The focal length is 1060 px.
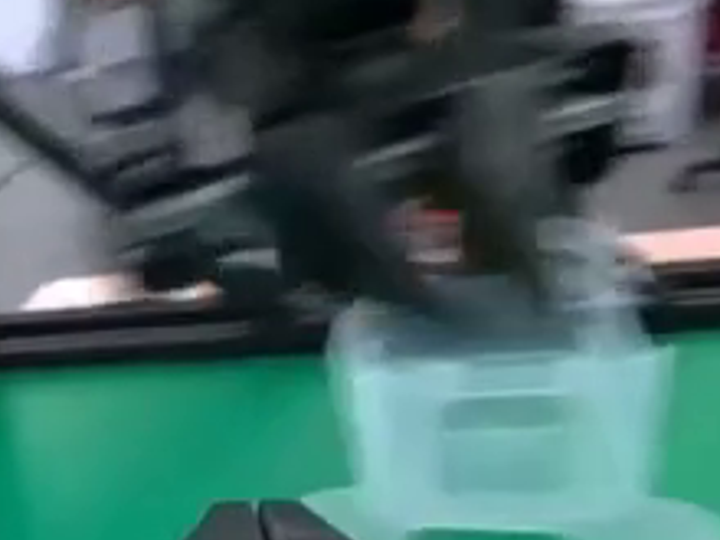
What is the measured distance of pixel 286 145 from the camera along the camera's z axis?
325mm

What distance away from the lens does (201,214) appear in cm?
33.1

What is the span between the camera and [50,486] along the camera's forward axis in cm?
55.5

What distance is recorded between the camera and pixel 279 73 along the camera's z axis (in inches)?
13.59

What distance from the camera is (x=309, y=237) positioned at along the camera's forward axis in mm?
324

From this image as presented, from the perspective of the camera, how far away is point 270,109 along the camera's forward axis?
33.9 cm

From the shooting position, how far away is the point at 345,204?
31.7cm

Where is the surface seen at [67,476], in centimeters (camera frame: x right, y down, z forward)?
(-16.2, 11.4, 56.6)

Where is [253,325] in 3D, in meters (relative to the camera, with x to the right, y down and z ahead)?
(-0.071, 0.036, 0.690)

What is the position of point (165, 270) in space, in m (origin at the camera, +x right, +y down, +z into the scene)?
(-0.065, 0.000, 0.349)

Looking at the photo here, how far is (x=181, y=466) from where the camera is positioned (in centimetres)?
56.4

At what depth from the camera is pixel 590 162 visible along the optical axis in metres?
0.392

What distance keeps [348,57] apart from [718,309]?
1.315 ft
